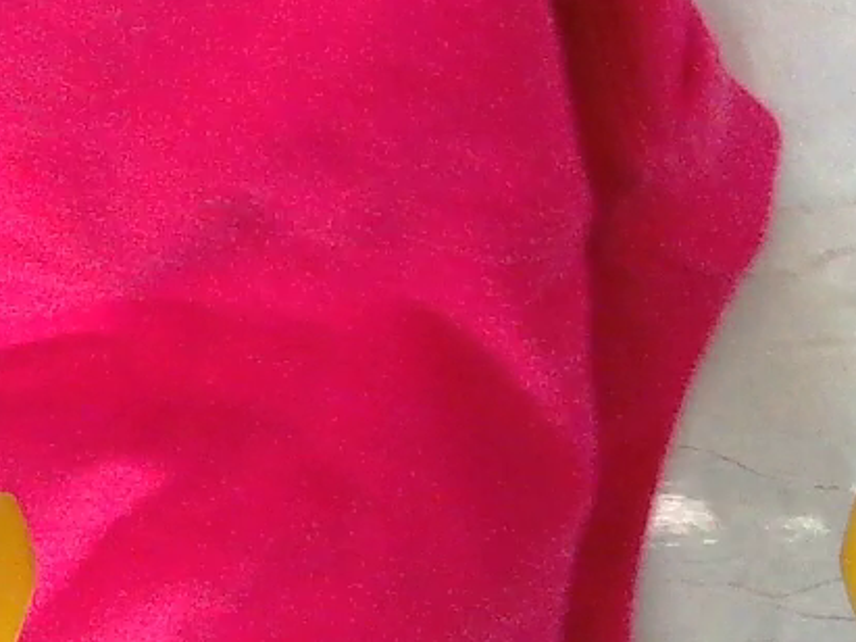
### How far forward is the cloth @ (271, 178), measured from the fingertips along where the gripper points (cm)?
4.6cm

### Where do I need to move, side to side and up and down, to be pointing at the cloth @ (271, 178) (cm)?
left 2.4cm, then up 2.4cm

